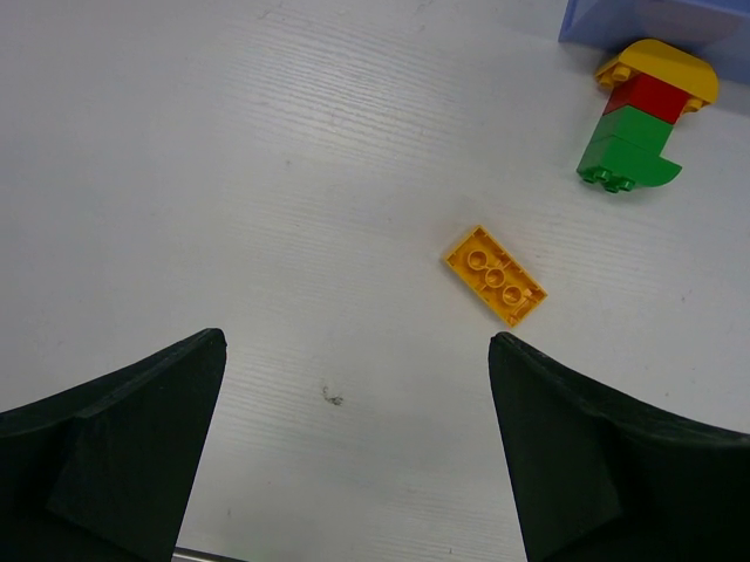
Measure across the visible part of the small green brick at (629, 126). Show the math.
Actual size ≈ 4.1 cm
Endpoints: (599, 120), (668, 136)
Size in pixels = sqrt((668 - 599)^2 + (136 - 120)^2) = 71 px
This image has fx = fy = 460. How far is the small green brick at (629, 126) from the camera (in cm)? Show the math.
Depth = focal length * actual size / size in pixels = 460 * 4.1 / 71 = 26.6 cm
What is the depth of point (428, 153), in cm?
29.9
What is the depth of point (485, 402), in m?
0.320
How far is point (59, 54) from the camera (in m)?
0.290
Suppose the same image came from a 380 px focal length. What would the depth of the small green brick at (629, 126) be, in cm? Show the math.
Depth = focal length * actual size / size in pixels = 380 * 4.1 / 71 = 21.9 cm
